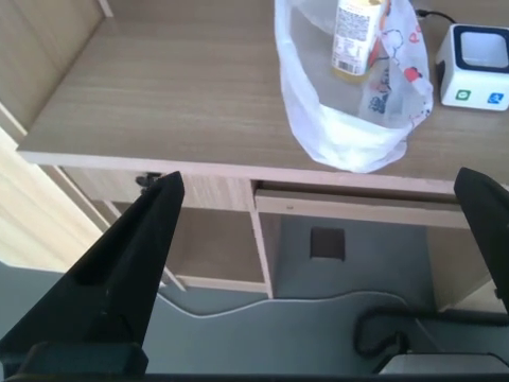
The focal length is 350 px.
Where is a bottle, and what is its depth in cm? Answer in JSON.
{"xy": [362, 15], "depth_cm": 45.9}
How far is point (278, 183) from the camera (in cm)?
56.3
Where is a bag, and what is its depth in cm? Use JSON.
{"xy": [352, 120], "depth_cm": 37.4}
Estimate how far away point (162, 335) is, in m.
1.03
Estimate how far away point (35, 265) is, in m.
1.06
